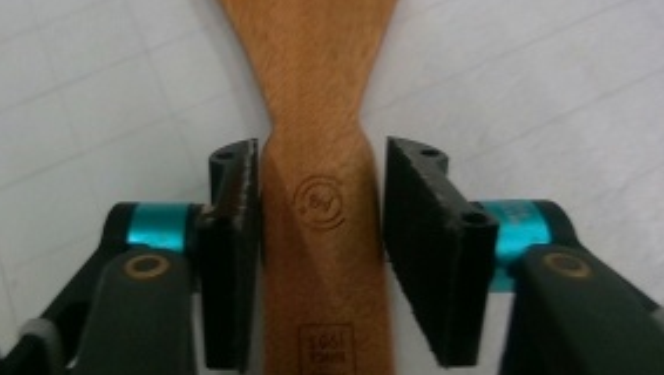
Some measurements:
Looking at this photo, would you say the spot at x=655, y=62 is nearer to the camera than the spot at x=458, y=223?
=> No.
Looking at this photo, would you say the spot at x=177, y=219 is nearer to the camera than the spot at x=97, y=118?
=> Yes.
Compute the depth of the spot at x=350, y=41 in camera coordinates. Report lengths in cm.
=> 10.9 cm.
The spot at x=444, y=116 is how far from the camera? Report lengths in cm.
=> 12.6 cm.
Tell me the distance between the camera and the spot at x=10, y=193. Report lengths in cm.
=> 11.2 cm.
